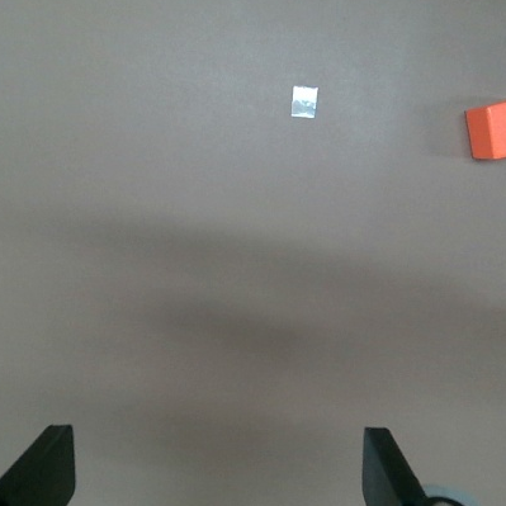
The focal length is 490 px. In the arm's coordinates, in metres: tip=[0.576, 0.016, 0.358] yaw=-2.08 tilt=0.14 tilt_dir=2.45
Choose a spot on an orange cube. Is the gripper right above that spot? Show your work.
Orange cube: at (505, 129)
Spot straight below the gripper: (250, 233)
Offset right in the image ≈ 0.239 m
Offset up in the image ≈ 0.103 m
Image right, in the arm's axes = (cos(yaw), sin(yaw)) = (cos(-2.08), sin(-2.08)) = (-0.487, -0.873)
Image up, in the arm's axes = (-sin(yaw), cos(yaw)) = (0.873, -0.487)
Move = offset right × image right + offset up × image up = 0.239 × (-0.487, -0.873) + 0.103 × (0.873, -0.487) = (-0.026, -0.259) m
Goal = tip + move = (0.576, 0.016) + (-0.026, -0.259) = (0.550, -0.243) m
Distance to move = √((-0.026)² + (-0.259)²) = 0.260 m
Lined up (within 0.02 m)? 0.260 ≥ 0.02, so no
